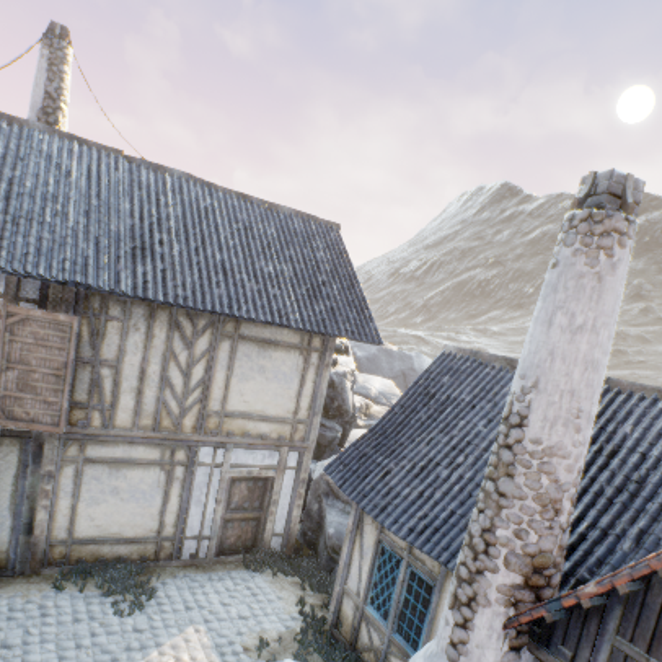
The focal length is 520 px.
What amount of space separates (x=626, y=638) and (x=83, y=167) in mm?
12553

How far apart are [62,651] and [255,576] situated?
4.44 metres

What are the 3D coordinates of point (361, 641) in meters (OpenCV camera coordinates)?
(0.56, 5.75, 8.93)

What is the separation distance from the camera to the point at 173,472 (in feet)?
36.7

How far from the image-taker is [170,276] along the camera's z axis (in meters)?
10.8

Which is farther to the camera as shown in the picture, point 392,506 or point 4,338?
point 4,338

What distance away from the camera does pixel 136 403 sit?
35.1 ft

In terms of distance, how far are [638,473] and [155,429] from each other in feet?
29.0

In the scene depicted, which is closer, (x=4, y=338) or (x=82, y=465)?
(x=4, y=338)

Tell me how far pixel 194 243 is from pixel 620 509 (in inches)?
380

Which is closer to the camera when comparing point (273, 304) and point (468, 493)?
point (468, 493)

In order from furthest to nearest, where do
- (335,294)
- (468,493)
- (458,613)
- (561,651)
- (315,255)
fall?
(315,255) > (335,294) > (468,493) > (458,613) > (561,651)

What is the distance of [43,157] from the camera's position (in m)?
11.4

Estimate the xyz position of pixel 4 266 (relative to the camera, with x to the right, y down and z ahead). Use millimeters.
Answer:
(-5381, -991, 8949)

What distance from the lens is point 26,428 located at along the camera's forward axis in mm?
9543

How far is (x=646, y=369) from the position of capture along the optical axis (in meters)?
56.8

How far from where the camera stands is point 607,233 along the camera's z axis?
17.7 feet

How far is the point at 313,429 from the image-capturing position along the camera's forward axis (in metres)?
12.8

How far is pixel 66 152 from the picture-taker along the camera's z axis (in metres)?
11.9

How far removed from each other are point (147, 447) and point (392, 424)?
203 inches

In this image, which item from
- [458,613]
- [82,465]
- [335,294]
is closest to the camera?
[458,613]

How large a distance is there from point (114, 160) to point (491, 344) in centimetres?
6332

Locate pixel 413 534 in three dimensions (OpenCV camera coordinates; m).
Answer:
(1.29, 3.20, 7.78)
